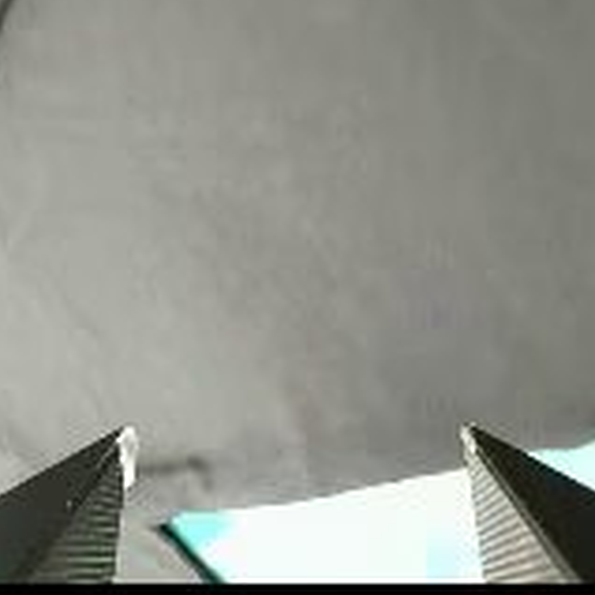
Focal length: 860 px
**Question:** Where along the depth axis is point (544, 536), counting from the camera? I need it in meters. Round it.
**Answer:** about 0.13 meters

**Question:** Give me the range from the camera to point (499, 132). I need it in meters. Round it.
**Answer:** about 0.20 meters

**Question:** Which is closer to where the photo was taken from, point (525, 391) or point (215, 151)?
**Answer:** point (525, 391)

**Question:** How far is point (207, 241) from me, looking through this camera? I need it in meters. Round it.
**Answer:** about 0.30 meters

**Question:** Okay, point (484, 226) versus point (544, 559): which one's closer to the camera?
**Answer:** point (544, 559)

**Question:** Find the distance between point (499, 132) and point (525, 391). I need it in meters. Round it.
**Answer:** about 0.07 meters

